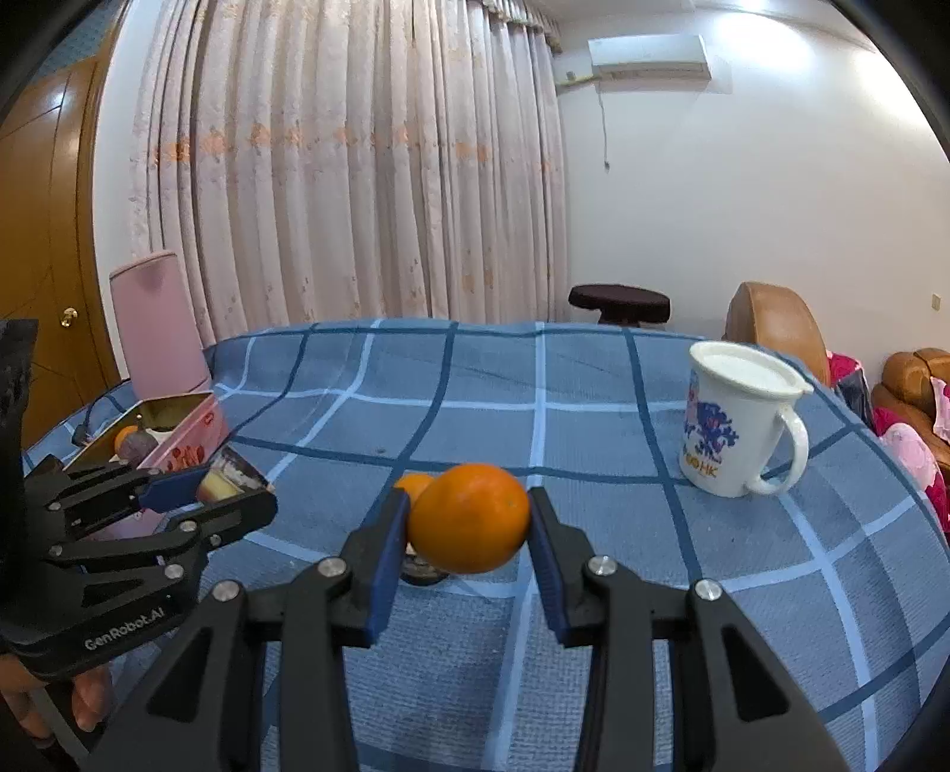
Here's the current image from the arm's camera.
> Does the cloth at pixel (357, 403) need to move down or up in the image so that it reaches the orange at pixel (469, 521)?
(A) down (B) up
A
> Would the robot find the orange at pixel (469, 521) too wide for its fingers, which open to 7cm?
(A) No (B) Yes
A
> From the orange at pixel (469, 521) to the white printed mug at pixel (743, 392): what is the 3D move in camera-relative left/right, up/down and forward/back?
(A) right: 18cm, then up: 4cm, then forward: 8cm (B) right: 18cm, then down: 4cm, then forward: 8cm (C) left: 18cm, then up: 4cm, then forward: 8cm (D) left: 18cm, then down: 4cm, then forward: 8cm
A
> Imagine someone sliding the white printed mug over to the cloth at pixel (357, 403). Right or left, in the image?
(A) left (B) right
A
